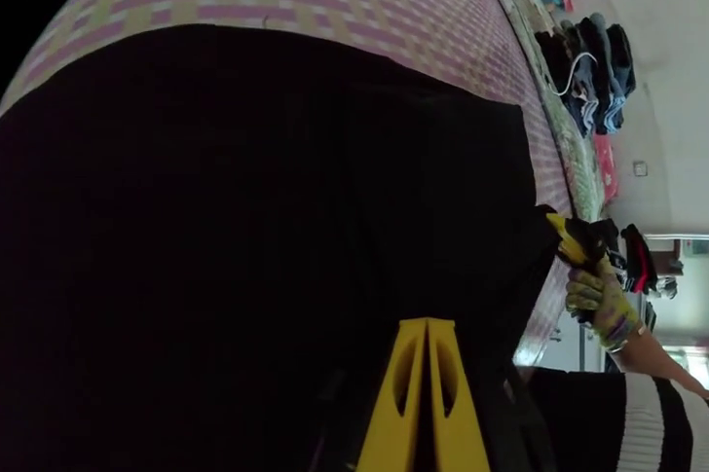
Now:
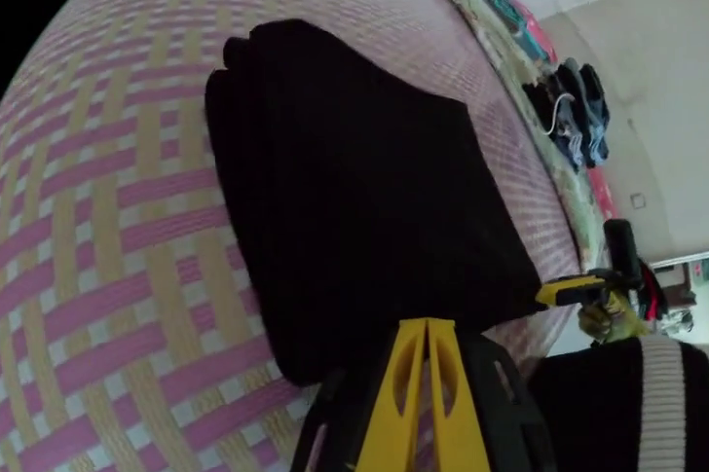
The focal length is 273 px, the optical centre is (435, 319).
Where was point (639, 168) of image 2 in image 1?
[647, 136]
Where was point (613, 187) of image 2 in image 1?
[616, 150]
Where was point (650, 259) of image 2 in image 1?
[644, 230]
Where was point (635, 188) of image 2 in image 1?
[639, 155]
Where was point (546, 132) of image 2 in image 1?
[559, 93]
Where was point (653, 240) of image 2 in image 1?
[650, 212]
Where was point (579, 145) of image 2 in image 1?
[593, 111]
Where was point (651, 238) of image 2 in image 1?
[649, 209]
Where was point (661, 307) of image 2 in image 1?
[649, 281]
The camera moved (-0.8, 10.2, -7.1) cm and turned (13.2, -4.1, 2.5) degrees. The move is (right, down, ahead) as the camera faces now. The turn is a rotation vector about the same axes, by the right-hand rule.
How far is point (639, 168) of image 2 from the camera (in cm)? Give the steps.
Same point in image 1: (647, 136)
Lens distortion: too large to triangulate
Depth by eye: about 131.8 cm
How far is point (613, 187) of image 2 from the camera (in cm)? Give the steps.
Same point in image 1: (616, 150)
Lens distortion: too large to triangulate
Depth by eye: about 148.3 cm
